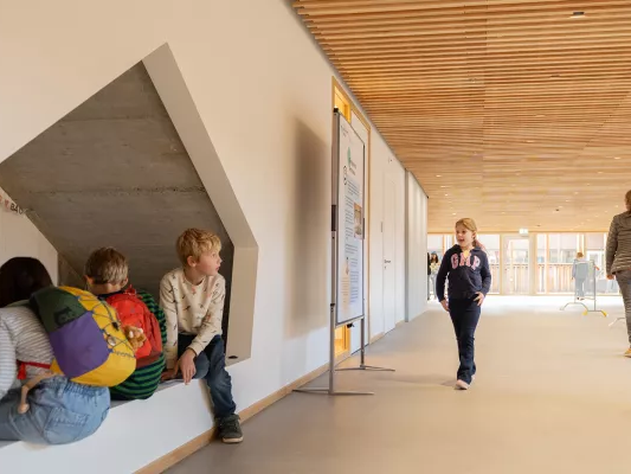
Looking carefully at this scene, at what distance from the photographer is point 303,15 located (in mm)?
5234

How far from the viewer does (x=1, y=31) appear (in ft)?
6.85

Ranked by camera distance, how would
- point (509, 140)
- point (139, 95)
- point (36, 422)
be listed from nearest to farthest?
point (36, 422)
point (139, 95)
point (509, 140)

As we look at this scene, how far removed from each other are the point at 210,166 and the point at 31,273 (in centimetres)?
137

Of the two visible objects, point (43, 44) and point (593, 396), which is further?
point (593, 396)

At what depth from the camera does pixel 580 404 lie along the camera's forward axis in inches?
170

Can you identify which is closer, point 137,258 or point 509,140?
point 137,258

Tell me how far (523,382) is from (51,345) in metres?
3.90

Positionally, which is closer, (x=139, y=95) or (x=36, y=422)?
(x=36, y=422)

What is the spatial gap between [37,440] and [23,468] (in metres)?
0.09

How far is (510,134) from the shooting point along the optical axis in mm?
9523

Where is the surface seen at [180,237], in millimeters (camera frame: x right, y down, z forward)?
(-617, 3, 3310)

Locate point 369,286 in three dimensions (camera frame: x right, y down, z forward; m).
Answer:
(0.64, 0.58, 8.35)

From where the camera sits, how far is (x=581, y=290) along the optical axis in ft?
64.4

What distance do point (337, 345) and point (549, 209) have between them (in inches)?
574

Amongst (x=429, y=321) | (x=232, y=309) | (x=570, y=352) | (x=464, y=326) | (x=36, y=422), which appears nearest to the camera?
(x=36, y=422)

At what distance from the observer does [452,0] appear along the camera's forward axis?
492 centimetres

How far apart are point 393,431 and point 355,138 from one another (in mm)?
2483

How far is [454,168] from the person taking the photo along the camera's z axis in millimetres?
12537

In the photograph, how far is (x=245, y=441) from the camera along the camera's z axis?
340cm

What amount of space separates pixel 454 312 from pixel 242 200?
6.81 ft

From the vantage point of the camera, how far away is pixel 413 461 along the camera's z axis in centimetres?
303

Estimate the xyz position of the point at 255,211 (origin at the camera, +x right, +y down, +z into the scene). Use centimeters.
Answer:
(-34, -14, 405)
